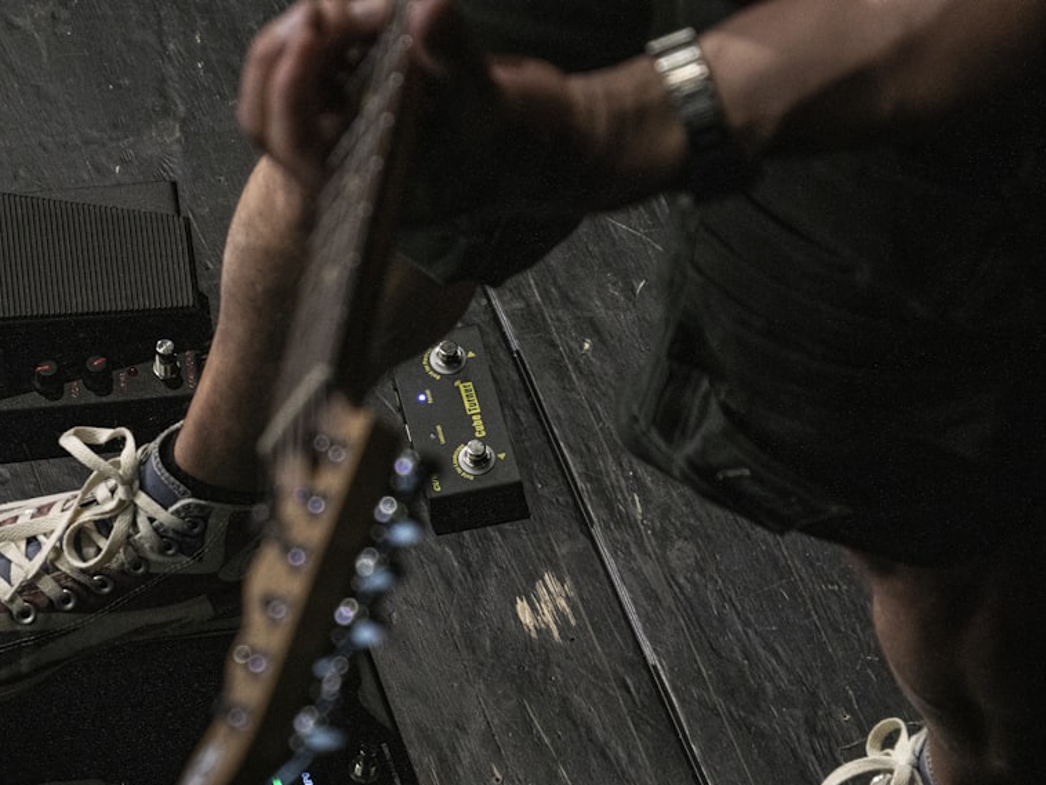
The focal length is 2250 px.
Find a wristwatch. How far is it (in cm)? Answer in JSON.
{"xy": [700, 116], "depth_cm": 87.5}
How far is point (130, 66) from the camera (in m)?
1.479
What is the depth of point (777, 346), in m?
1.013
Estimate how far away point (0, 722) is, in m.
1.201
